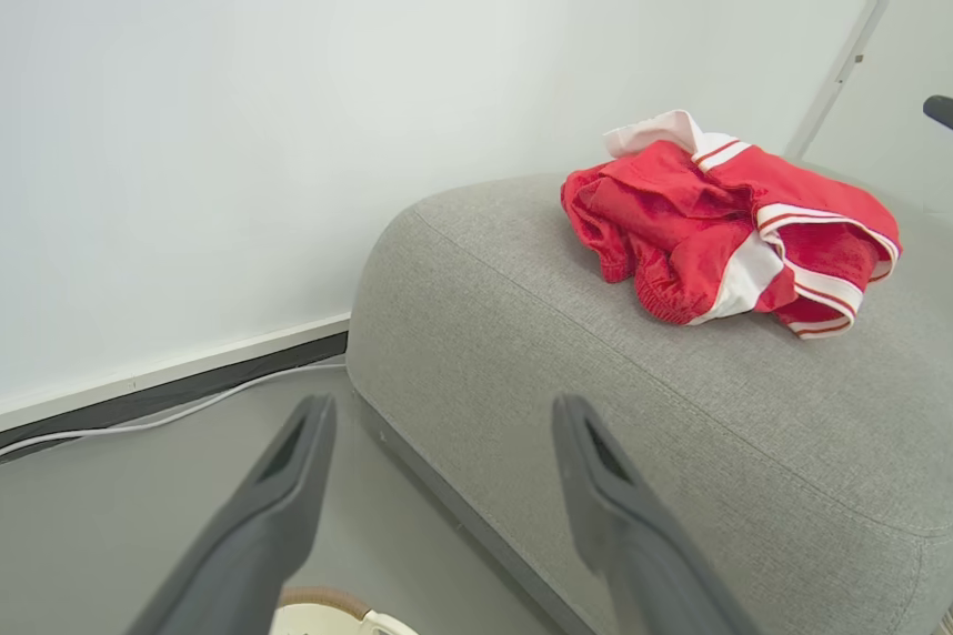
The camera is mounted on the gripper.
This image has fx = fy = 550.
What's the actual width across the red garment located at column 739, row 234 (meters)? Answer in a sentence.
Answer:
Width-wise, the red garment located at column 739, row 234 comes in at 0.129 meters.
How long would the red garment located at column 739, row 234 be if I held it up to a ruler (meters)? Answer in a sentence.
Answer:
The estimated length of the red garment located at column 739, row 234 is 0.227 meters.
